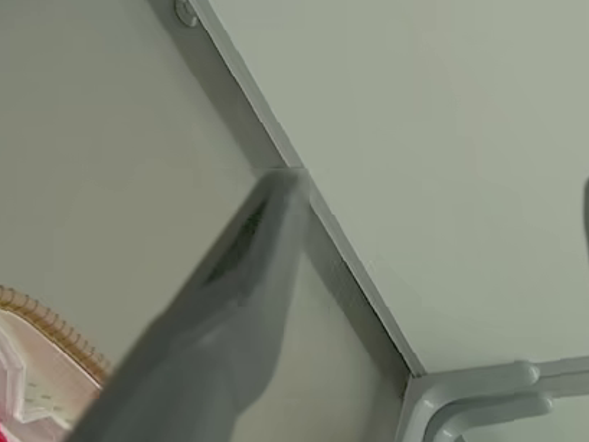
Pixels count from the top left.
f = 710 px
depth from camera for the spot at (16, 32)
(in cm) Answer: Maybe 64.1 centimeters.
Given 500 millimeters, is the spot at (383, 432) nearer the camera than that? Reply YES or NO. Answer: NO.
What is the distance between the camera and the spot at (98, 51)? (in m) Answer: Depth: 0.712 meters.
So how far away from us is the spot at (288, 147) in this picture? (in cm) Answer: About 82.2 centimeters from the camera.
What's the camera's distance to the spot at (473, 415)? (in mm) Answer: The camera is 1011 millimeters from the spot at (473, 415).
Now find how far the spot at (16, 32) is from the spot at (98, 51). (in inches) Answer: Straight line: 3.4 inches.
